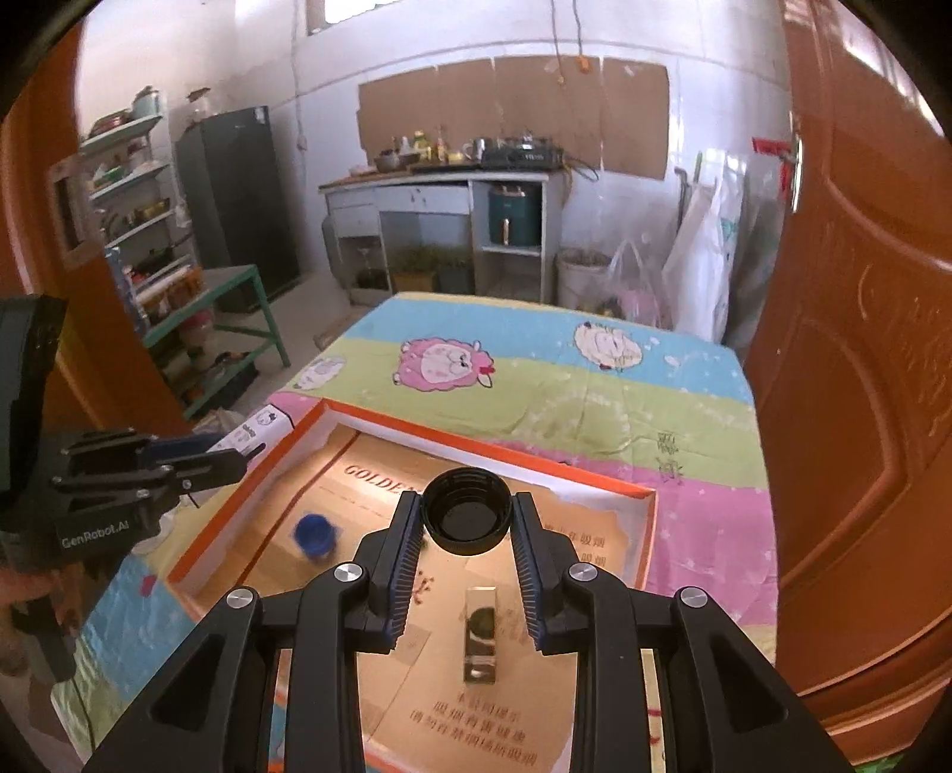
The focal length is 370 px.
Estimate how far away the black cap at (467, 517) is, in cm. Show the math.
True size ≈ 3.1 cm
Edge pixels: (463, 467), (471, 555)
Size in pixels = sqrt((471 - 463)^2 + (555 - 467)^2) = 88 px
Distance = focal length * true size / size in pixels = 370 * 3.1 / 88 = 13.0 cm
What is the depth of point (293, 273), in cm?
252.0
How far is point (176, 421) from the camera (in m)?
0.290
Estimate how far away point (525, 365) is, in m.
0.405
